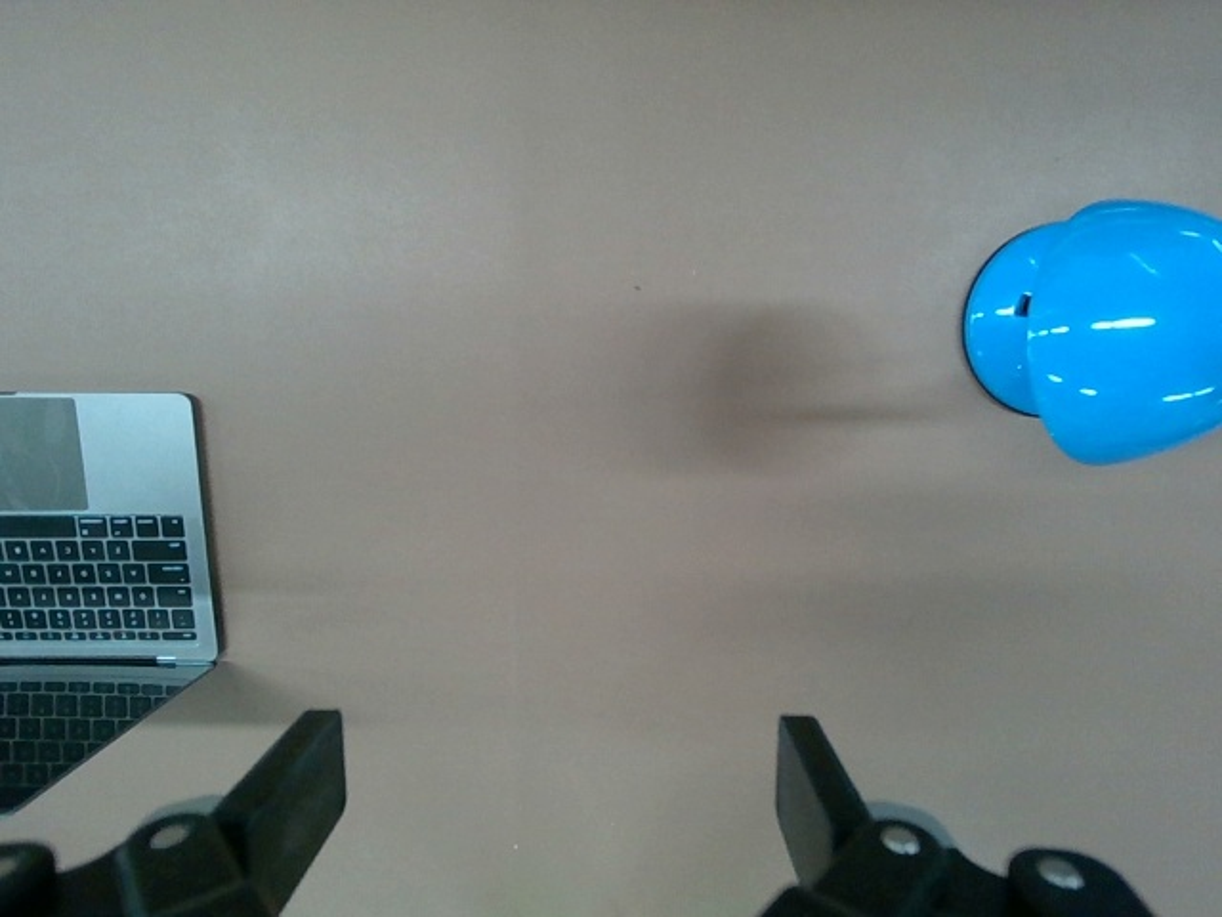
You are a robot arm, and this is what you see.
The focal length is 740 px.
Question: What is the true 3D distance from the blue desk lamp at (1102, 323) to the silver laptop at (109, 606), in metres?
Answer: approximately 0.671 meters

